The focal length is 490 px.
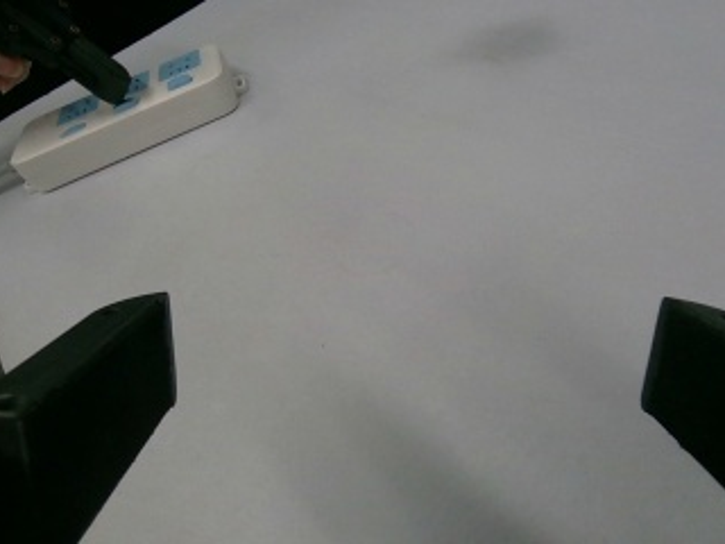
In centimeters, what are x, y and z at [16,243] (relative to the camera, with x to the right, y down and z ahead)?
(-23.6, -1.9, 33.1)

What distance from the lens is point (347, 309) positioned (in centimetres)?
20.7

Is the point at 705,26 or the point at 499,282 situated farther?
the point at 705,26

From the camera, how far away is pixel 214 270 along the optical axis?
9.80 inches

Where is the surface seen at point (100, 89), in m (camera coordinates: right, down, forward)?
(-0.181, -0.126, 0.336)

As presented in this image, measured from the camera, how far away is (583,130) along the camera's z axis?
22.9 cm

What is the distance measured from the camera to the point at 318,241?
0.782ft

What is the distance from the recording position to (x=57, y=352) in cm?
7.2

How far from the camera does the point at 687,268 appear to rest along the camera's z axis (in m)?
0.171

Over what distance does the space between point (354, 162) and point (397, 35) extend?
131mm

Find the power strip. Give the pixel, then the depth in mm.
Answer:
(132, 114), 336 mm

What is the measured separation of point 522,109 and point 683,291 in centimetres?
12.5

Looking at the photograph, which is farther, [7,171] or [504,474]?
[7,171]

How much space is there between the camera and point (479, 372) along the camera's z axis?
0.172 metres

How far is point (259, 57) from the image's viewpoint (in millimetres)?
391

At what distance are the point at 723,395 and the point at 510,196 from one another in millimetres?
154

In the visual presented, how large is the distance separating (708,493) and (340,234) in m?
0.166

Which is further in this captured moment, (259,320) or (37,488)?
(259,320)
